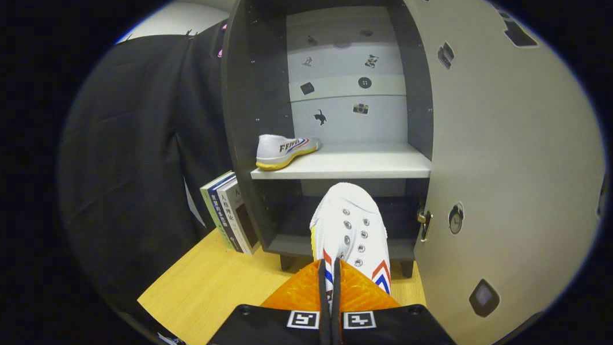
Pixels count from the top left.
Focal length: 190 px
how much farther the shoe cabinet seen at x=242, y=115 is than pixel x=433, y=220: 0.11 m
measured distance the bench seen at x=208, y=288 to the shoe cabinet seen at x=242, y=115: 0.50 m
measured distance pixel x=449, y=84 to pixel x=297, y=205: 0.49 m
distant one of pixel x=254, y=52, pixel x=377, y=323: Pixel x=254, y=52
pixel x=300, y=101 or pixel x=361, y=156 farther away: Pixel x=300, y=101
